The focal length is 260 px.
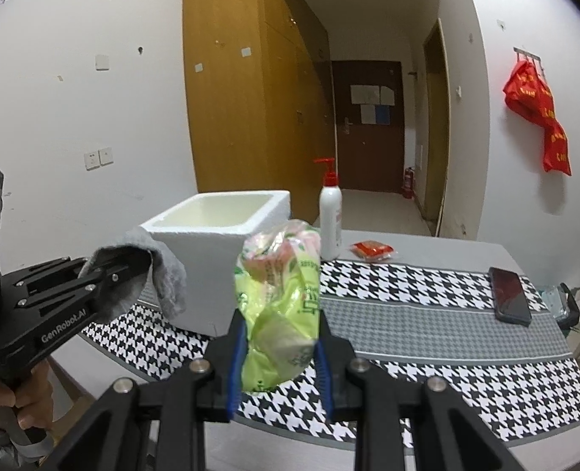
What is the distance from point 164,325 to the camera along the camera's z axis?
0.360 meters

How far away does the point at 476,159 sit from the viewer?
47.20 inches

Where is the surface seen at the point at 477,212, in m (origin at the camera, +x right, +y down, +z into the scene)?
(1.085, -0.150, 1.212)

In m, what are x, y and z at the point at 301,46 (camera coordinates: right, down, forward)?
(0.126, -1.783, 1.963)

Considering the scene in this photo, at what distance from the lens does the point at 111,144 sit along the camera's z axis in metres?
1.060

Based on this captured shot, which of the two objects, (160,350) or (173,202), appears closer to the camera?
(160,350)

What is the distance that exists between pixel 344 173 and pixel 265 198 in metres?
3.773

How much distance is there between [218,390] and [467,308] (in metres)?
0.428

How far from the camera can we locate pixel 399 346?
301 millimetres

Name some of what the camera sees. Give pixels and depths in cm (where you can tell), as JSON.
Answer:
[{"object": "phone", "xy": [509, 296]}, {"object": "bench", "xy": [426, 321], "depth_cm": 33.6}, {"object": "pump bottle", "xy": [330, 220], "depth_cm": 48.9}, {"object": "red sachet", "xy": [372, 250], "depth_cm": 50.5}, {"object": "green plastic packet", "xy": [278, 296], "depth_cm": 10.6}]

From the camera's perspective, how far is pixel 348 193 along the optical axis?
12.517 ft

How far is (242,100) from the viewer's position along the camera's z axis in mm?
1445

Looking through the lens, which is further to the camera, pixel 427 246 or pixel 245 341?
pixel 427 246

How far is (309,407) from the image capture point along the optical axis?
23.4 cm

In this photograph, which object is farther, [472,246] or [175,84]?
[175,84]

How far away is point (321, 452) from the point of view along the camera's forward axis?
0.596ft

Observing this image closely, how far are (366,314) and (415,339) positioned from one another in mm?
87

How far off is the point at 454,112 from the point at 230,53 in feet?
5.385
